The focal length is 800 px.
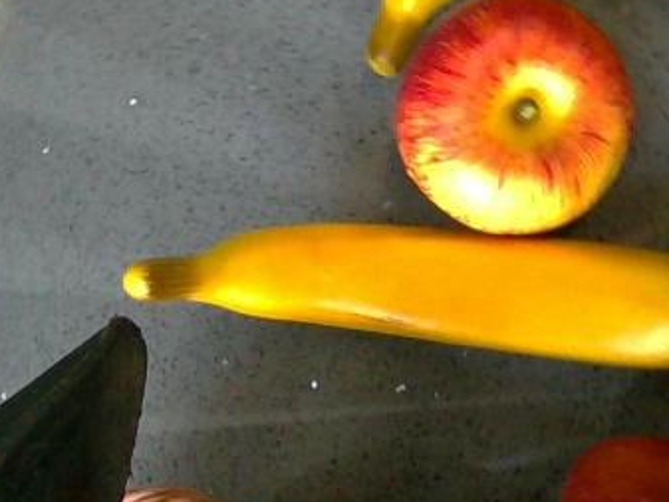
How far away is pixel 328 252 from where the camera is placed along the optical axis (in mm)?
279

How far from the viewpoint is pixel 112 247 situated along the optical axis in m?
0.425

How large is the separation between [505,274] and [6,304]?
33.6 centimetres

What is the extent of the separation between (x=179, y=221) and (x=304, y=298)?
139 millimetres

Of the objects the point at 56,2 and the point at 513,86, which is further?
the point at 56,2

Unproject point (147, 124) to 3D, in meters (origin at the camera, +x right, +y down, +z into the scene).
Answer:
(-0.098, -0.068, 0.422)

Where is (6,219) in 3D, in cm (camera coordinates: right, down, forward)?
(-19.8, -2.0, 49.1)

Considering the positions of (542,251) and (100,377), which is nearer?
(100,377)

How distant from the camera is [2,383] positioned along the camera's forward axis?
46.6cm

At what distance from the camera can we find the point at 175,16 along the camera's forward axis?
1.382ft

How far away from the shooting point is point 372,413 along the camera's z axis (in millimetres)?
312

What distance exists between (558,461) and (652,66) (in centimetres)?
13.7

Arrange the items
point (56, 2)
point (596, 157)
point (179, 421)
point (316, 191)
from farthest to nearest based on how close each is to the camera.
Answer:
point (56, 2), point (179, 421), point (316, 191), point (596, 157)

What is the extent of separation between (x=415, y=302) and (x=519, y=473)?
0.069m

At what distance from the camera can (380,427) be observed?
30.9 centimetres

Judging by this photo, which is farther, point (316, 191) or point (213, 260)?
point (316, 191)

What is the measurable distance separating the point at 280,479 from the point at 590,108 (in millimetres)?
199

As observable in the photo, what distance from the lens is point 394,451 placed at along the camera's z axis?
0.998ft

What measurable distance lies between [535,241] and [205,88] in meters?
0.212

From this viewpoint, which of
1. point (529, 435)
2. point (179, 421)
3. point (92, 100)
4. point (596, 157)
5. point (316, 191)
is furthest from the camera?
point (92, 100)

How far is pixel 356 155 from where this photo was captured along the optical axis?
333 millimetres

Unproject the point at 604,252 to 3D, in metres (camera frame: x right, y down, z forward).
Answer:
(0.079, 0.001, 0.229)

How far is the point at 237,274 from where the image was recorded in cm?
27.5
